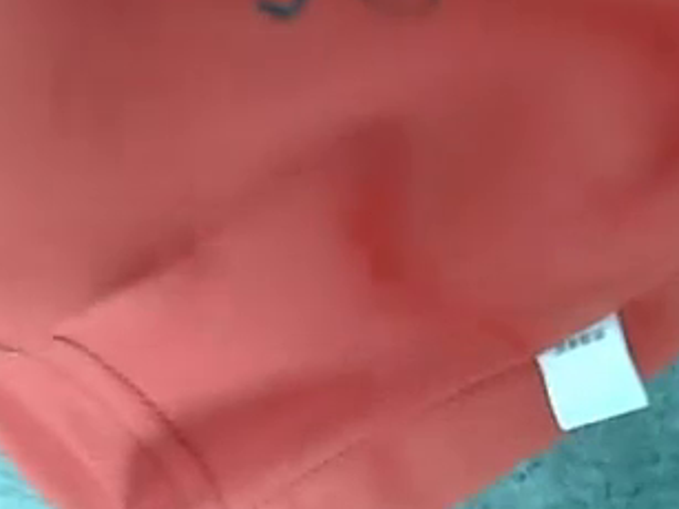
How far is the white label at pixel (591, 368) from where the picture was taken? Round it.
About 18 cm

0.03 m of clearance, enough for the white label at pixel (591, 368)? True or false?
True

